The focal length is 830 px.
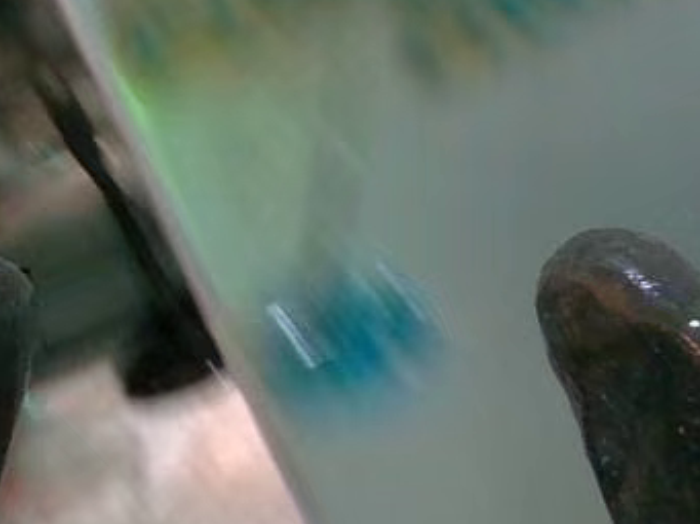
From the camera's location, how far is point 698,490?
7.5 centimetres

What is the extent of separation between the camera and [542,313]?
4.20 inches

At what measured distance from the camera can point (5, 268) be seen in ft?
0.291

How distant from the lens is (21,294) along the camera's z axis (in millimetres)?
92

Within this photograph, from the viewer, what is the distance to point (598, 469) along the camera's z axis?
0.315 feet

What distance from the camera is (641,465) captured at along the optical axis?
0.085 metres

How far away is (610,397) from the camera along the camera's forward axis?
0.293 feet

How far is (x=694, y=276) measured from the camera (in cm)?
8.6
